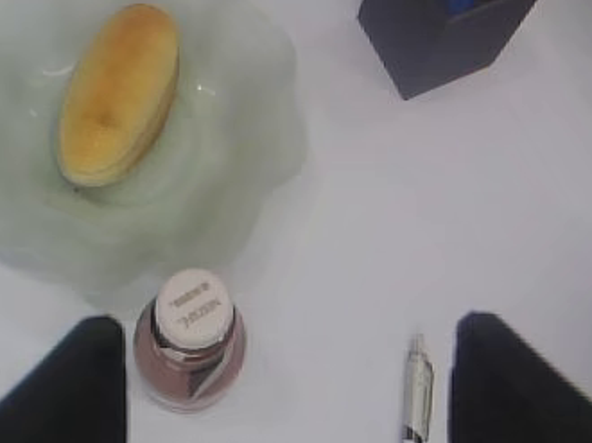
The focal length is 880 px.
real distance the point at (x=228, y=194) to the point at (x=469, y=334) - 0.418 m
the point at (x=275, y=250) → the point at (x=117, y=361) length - 0.432 m
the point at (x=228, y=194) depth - 0.528 m
